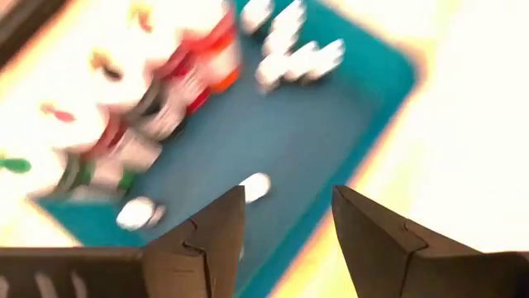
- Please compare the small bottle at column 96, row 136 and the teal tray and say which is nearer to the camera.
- The small bottle.
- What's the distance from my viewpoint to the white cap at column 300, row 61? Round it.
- 24 centimeters.
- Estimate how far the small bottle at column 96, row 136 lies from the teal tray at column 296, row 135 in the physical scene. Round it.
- 16 centimeters.
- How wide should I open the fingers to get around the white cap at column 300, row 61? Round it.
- 2 centimeters.
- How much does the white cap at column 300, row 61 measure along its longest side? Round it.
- 4 centimeters.
